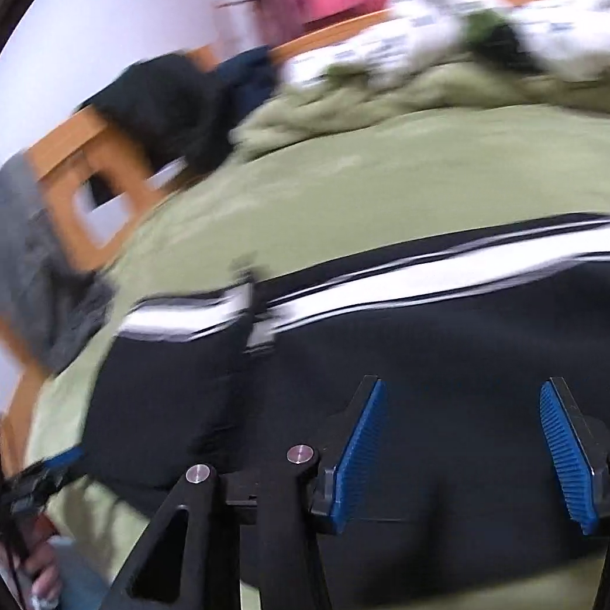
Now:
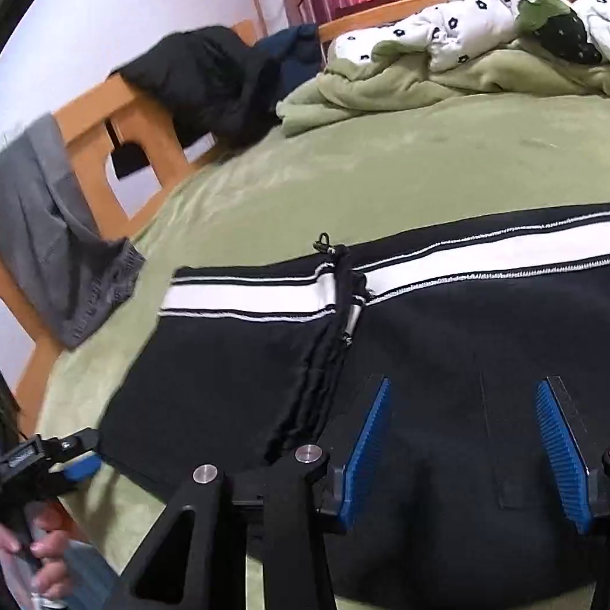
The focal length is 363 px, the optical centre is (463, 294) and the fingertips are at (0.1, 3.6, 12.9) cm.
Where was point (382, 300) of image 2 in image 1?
[286, 329]
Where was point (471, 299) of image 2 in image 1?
[377, 326]
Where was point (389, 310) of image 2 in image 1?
[297, 339]
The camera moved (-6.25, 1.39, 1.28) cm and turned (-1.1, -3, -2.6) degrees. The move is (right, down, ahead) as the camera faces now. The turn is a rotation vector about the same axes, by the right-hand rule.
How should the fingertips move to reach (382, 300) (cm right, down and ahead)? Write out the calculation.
Match in image 1: (286, 329)
Lens distortion: too large to triangulate
Depth ≈ 25.9 cm
Right of the camera = (x − centre x) × depth / focal length = (382 − 463) × 25.9 / 363 = -5.8 cm
Down from the camera = (y − centre y) × depth / focal length = (300 − 294) × 25.9 / 363 = 0.4 cm
Offset = (right, down, depth) − fingertips = (-5.8, 0.4, 25.9) − (0.1, 3.6, 12.9) = (-5.9, -3.2, 13.0) cm
Between the fingers? no
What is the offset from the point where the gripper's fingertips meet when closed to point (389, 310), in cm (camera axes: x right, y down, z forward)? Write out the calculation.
Match in image 1: (297, 339)
Lens distortion: too large to triangulate
Depth ≈ 25.0 cm
Right of the camera = (x − centre x) × depth / focal length = (389 − 463) × 25.0 / 363 = -5.1 cm
Down from the camera = (y − centre y) × depth / focal length = (310 − 294) × 25.0 / 363 = 1.1 cm
Offset = (right, down, depth) − fingertips = (-5.1, 1.1, 25.0) − (0.1, 3.6, 12.9) = (-5.2, -2.5, 12.1) cm
Between the fingers? no
